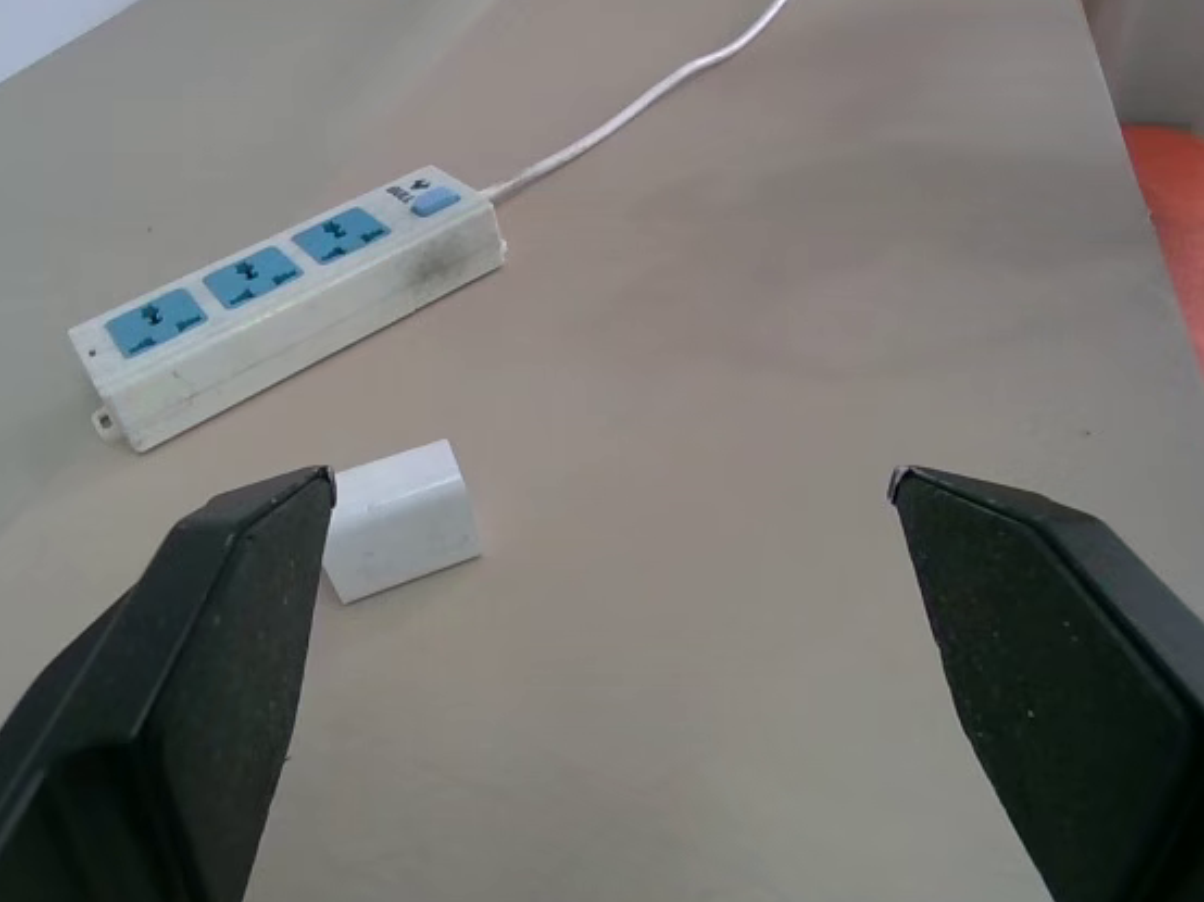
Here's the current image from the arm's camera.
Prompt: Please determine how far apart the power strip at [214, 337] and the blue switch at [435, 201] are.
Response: 10.8 centimeters

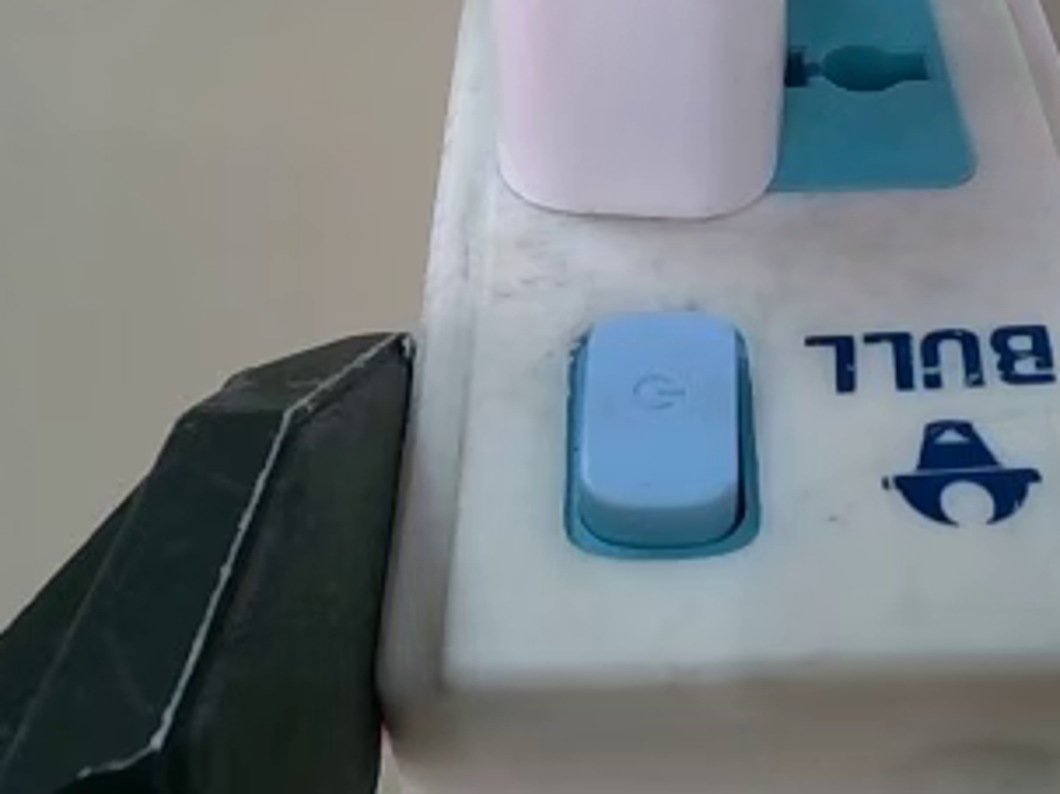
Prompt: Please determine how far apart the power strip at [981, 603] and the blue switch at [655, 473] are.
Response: 2.2 centimeters

